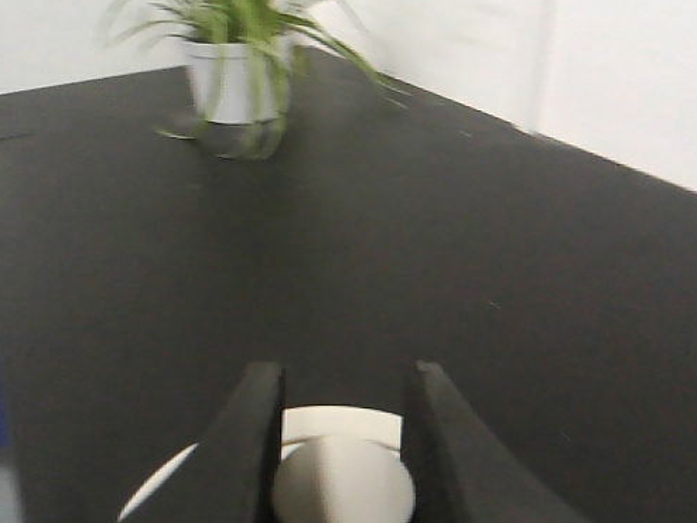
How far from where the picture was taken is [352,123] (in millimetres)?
1083

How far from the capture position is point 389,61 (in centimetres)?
131.6

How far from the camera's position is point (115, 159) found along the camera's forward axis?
0.984m

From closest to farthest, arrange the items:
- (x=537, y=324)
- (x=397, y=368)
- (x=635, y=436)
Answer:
(x=635, y=436) → (x=397, y=368) → (x=537, y=324)

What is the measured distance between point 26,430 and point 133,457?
91 millimetres

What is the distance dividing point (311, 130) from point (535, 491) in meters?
1.005

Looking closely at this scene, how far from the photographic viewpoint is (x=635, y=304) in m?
0.619

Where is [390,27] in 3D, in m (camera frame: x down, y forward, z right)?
(-0.435, 1.279, 0.079)

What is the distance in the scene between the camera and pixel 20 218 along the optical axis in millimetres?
825

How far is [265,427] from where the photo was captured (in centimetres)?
9.4

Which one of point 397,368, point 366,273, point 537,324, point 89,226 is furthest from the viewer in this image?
point 89,226

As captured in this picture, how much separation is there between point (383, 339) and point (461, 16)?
0.694 metres

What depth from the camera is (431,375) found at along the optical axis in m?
0.111

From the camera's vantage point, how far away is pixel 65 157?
0.998 metres

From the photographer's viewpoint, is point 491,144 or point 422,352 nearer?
point 422,352

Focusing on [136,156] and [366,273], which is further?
[136,156]

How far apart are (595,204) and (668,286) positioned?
178mm

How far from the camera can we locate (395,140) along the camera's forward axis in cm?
100.5

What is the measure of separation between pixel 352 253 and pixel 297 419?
45.8cm

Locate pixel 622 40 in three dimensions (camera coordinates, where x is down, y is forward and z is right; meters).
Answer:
(-0.269, 0.842, 0.333)

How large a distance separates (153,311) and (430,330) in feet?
0.830

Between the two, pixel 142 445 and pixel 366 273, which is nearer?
pixel 142 445

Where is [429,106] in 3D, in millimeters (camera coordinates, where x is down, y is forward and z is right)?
(-255, 1135, 132)
